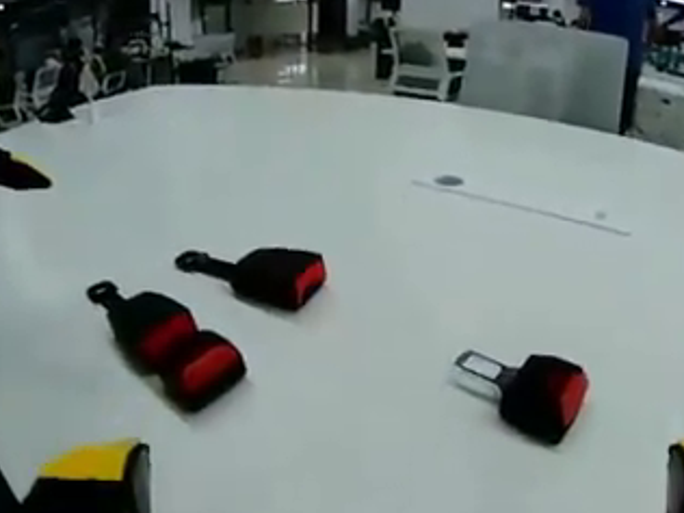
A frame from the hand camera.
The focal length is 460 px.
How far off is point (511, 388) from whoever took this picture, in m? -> 0.249 m.
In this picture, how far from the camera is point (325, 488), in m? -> 0.221 m.
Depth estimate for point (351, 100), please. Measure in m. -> 1.176 m.
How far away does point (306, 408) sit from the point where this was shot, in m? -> 0.272 m.
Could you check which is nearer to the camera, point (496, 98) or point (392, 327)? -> Point (392, 327).
